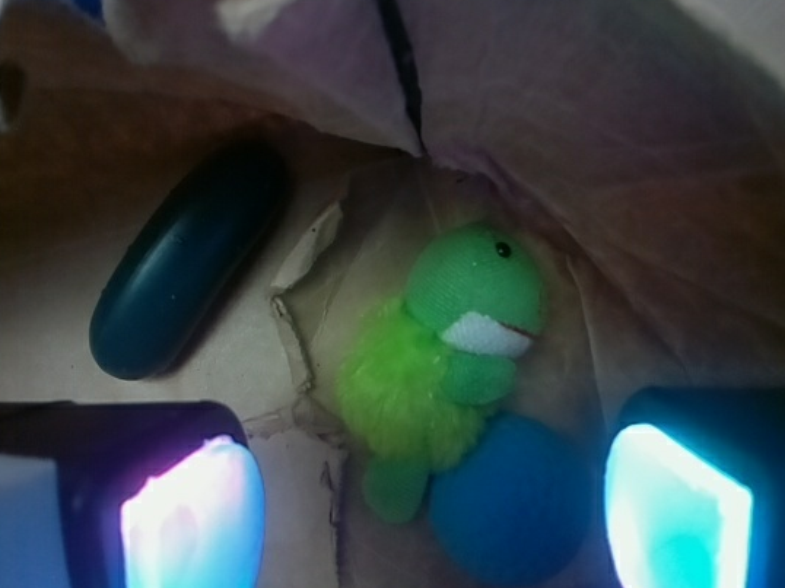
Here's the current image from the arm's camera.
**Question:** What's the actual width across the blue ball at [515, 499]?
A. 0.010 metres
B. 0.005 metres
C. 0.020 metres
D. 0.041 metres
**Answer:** D.

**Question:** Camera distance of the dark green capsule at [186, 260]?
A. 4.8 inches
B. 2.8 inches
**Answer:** A.

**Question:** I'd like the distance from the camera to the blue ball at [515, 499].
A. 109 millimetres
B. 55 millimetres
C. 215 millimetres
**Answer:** A.

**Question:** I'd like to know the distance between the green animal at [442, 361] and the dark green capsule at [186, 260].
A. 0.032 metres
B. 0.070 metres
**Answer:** B.

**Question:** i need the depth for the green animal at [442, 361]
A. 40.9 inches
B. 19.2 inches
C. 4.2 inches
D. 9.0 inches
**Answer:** C.

